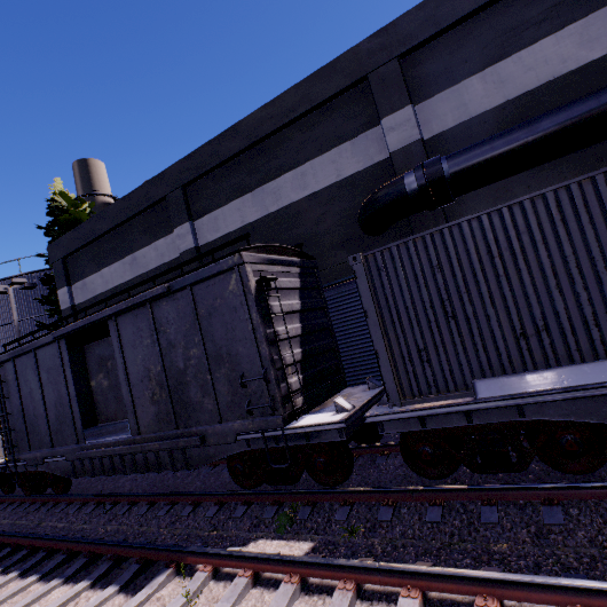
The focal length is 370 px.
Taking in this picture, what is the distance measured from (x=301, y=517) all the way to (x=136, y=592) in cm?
266

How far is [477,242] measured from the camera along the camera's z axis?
535 centimetres

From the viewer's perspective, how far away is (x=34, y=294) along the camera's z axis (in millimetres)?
25476

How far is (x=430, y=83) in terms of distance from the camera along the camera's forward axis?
9987mm

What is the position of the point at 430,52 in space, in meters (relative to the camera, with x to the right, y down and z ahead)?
(3.50, -6.94, 9.94)

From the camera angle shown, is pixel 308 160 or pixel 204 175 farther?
pixel 204 175

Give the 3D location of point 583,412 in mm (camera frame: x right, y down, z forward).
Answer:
(3697, 1439, 4712)

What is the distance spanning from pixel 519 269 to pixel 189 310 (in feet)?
20.2

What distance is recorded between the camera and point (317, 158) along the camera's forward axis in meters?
11.8

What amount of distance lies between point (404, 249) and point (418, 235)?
31 centimetres

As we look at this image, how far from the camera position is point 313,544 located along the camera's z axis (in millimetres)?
5672

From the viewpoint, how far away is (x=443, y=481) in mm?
6247

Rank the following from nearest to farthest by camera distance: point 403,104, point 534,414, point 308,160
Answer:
point 534,414 < point 403,104 < point 308,160

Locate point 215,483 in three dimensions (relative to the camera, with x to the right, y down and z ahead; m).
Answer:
(-2.19, 4.53, 9.33)

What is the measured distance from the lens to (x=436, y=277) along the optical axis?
18.5 ft

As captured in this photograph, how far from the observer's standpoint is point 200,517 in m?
7.73

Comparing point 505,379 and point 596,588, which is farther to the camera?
point 505,379

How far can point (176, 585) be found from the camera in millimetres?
5450

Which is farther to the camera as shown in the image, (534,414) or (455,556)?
(534,414)

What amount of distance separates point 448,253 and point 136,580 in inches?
278

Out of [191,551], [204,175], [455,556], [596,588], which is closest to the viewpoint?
[596,588]

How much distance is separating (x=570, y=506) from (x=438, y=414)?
1939 millimetres

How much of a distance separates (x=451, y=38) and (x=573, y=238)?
795 cm
